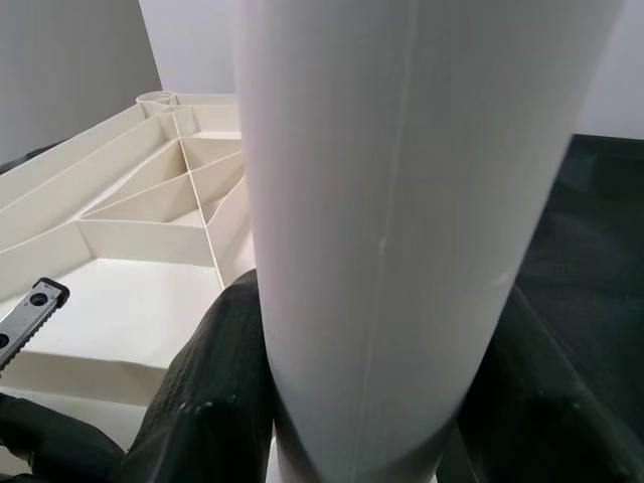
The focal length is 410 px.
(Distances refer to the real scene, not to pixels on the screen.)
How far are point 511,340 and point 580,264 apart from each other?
0.249m

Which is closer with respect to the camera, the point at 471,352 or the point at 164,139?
the point at 471,352

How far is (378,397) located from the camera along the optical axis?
56 millimetres

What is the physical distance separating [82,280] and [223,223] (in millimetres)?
102

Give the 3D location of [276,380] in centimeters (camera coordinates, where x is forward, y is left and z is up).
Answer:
(6.2, 0.7, -2.2)

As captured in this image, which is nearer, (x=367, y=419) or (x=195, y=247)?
(x=367, y=419)

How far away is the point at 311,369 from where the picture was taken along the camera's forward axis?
2.24 inches

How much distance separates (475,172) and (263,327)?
3.8cm

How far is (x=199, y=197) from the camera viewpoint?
0.336 meters

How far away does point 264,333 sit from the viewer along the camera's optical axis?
0.205 feet

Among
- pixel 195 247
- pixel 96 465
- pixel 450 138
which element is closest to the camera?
pixel 450 138

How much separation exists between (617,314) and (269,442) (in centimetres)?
23.9

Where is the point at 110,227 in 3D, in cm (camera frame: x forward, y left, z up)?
(27.8, 14.6, 0.5)

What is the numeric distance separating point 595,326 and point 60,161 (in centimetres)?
44.7

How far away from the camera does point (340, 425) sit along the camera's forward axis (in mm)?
58

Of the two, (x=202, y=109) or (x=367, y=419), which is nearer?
(x=367, y=419)

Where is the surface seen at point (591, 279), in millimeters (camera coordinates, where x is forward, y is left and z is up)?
(252, -166, -27)

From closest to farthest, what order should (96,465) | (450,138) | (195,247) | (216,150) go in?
1. (450,138)
2. (96,465)
3. (195,247)
4. (216,150)

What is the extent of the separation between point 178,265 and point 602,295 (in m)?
0.268

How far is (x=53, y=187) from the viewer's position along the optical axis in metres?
0.333

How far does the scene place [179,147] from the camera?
41.0 centimetres

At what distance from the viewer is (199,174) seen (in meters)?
0.347

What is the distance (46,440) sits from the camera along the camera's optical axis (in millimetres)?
127
